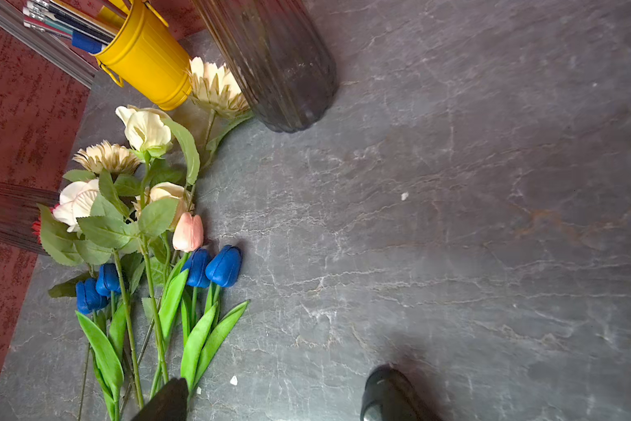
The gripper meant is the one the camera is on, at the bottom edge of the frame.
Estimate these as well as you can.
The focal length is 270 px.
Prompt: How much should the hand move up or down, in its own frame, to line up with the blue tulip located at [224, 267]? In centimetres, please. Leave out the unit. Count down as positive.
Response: 6.9

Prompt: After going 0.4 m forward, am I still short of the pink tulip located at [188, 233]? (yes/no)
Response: no

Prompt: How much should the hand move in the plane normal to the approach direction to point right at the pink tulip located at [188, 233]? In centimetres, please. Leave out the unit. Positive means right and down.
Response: (-11.2, 5.3)

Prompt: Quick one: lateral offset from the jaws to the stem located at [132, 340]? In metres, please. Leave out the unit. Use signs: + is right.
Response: -0.188

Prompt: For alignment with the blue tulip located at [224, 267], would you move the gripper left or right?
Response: left

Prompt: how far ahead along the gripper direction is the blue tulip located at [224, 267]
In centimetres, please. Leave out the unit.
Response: 18.7

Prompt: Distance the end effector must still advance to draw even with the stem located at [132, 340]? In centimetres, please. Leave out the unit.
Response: 19.0

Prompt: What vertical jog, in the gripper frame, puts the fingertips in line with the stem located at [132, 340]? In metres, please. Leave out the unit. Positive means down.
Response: 0.171

